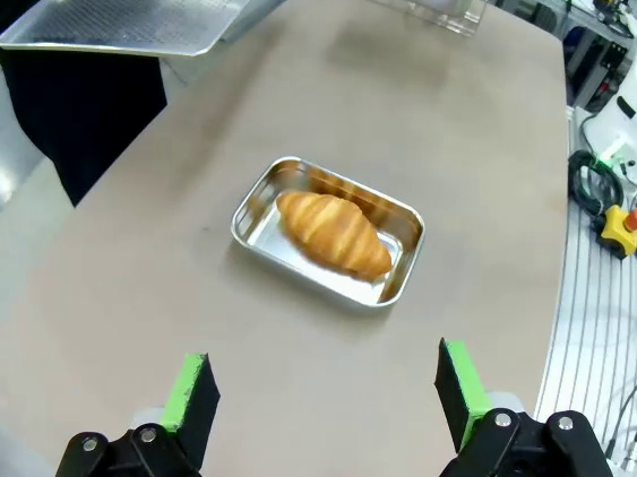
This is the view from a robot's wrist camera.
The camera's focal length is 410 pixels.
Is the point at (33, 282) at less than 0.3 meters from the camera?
No.

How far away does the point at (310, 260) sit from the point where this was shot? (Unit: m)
The camera is 0.458 meters from the point at (310, 260).

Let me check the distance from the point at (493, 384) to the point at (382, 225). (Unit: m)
Best guess: 0.228 meters.

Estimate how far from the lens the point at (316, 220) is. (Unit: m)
0.442 meters from the camera.

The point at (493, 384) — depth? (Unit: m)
Maybe 0.409 meters.

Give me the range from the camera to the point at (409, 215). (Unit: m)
It's roughly 0.458 meters from the lens.

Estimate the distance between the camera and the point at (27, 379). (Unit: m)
Maybe 0.346 meters.

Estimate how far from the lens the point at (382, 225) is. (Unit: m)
Depth: 0.484 meters.

